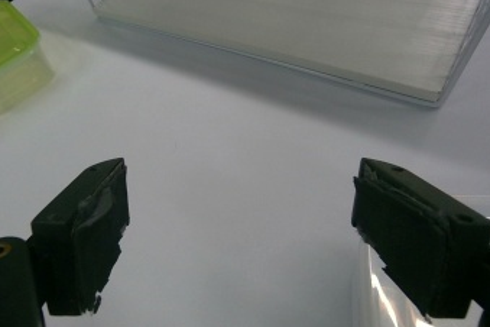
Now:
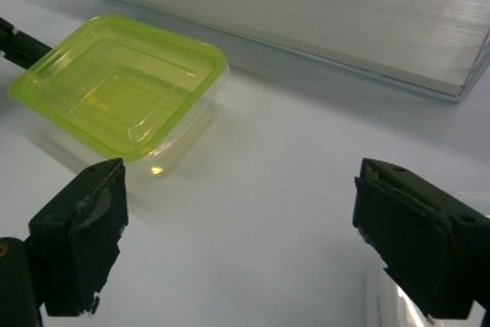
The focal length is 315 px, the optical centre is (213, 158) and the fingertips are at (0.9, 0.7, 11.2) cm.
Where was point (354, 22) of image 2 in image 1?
[338, 34]
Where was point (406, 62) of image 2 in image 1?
[387, 72]
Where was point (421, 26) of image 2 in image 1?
[400, 37]
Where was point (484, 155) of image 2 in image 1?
[465, 158]
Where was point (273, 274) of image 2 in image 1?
[263, 278]
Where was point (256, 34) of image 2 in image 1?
[244, 47]
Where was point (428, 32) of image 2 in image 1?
[407, 42]
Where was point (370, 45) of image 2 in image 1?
[353, 56]
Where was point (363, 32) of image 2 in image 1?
[346, 44]
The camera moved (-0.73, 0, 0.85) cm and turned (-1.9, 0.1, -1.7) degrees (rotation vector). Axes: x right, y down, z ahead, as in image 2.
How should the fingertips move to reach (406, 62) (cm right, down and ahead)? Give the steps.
In image 1: (387, 72)
Lens distortion: small, but there's too little parallax to triangulate reliably
Depth ≈ 23.3 cm
Right of the camera ≈ 14.4 cm
Down from the camera ≈ -7.2 cm
From the fingertips = (right, down, depth) − fingertips = (14.4, -7.2, 23.3) − (0.9, 0.7, 11.2) = (13.5, -7.9, 12.1) cm
Between the fingers? no
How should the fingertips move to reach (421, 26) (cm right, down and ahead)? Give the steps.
In image 1: (400, 37)
Lens distortion: small
With the camera's turn undone = (400, 37) rotated by (1.9, -0.1, 1.7) degrees = (405, 31)
Shift in x = 405 − 421 = -16 px
Pixels from centre = 405 − 213 = 192 px
Depth = (focal length × move right − pixels from centre × move ahead) ÷ shift = (315 × (-0.73) − 192 × 0.85) ÷ (-16) = (-229.95 − 163.2) ÷ (-16) = -393.15 ÷ (-16) = 24.6 cm
Right of the camera ≈ 16.4 cm
Down from the camera ≈ -10.4 cm
From the fingertips = (right, down, depth) − fingertips = (16.4, -10.4, 24.6) − (0.9, 0.7, 11.2) = (15.5, -11.1, 13.4) cm
Between the fingers? no
